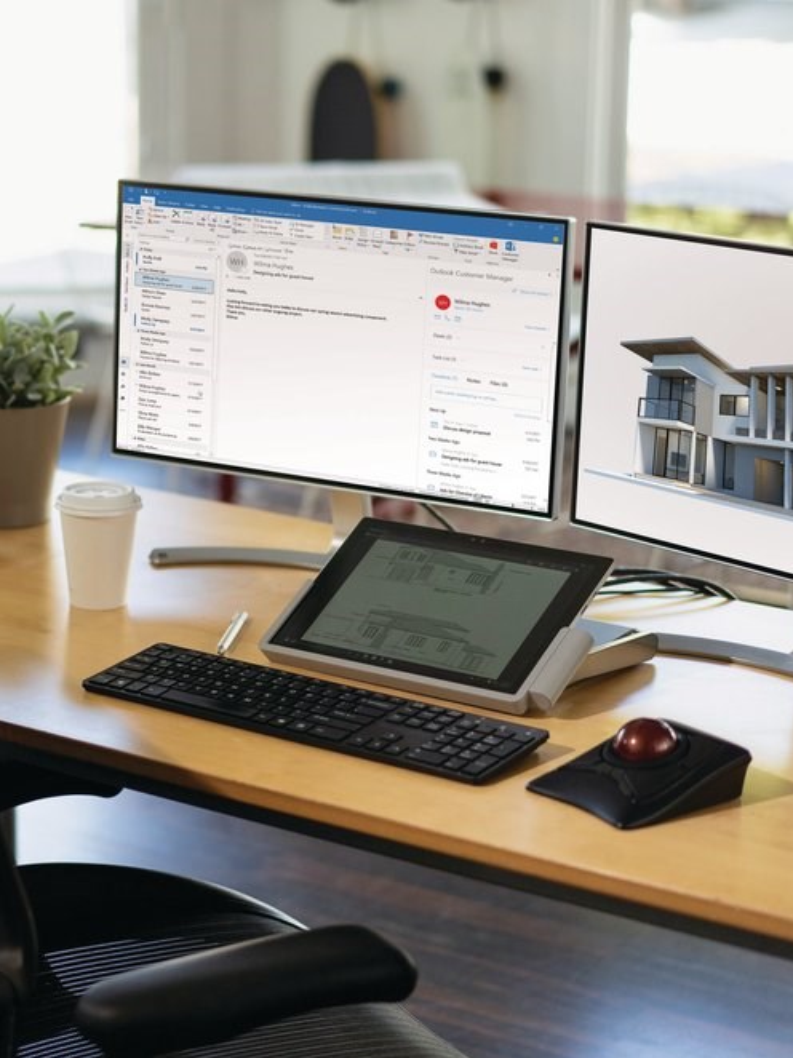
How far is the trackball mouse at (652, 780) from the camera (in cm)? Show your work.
Edges: (550, 798), (737, 744)
Actual size ~ 16.4 cm
Size in pixels = sqrt((737 - 550)**2 + (798 - 744)**2) = 195 px
Focal length ~ 1890 px
Distance from the camera = focal length * actual size / size in pixels = 1890 * 16.4 / 195 = 159.0 cm
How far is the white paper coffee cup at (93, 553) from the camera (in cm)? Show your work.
Edges: (98, 480), (98, 611)
Actual size ~ 14.6 cm
Size in pixels = 611 - 480 = 131 px
Distance from the camera = focal length * actual size / size in pixels = 1890 * 14.6 / 131 = 210.6 cm
